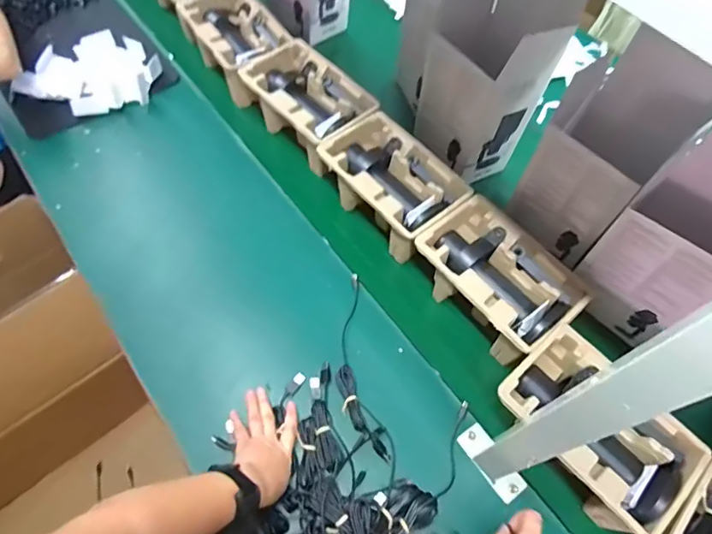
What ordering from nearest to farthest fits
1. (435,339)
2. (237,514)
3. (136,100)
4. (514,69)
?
(237,514) < (514,69) < (435,339) < (136,100)

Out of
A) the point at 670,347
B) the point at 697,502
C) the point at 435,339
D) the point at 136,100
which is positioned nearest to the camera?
the point at 670,347

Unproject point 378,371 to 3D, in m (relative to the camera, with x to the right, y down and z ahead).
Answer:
(0.034, 0.156, 0.725)

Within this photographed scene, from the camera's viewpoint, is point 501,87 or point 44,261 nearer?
point 501,87

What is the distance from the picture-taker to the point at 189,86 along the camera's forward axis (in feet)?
3.163

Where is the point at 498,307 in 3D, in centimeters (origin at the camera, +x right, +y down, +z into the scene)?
(19.6, 5.6, 67.0)

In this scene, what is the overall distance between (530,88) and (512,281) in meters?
0.300

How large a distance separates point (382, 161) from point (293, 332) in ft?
1.042

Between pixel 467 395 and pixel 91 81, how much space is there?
2.897ft

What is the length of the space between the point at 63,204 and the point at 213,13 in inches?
18.28

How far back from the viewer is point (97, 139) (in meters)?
0.903

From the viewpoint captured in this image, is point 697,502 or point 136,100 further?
point 136,100

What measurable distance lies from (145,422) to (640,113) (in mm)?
1110

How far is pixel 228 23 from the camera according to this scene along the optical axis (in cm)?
96.1

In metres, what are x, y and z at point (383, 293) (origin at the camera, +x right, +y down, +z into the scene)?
(0.047, 0.046, 0.833)

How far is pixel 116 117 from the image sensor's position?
0.924 metres

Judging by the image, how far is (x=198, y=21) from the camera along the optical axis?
3.065 feet

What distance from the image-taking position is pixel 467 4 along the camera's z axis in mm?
755

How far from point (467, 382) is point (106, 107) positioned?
819mm

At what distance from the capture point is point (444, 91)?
0.813m

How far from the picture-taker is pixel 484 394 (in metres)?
0.739

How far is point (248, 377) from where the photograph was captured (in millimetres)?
712

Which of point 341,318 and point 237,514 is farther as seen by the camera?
point 341,318
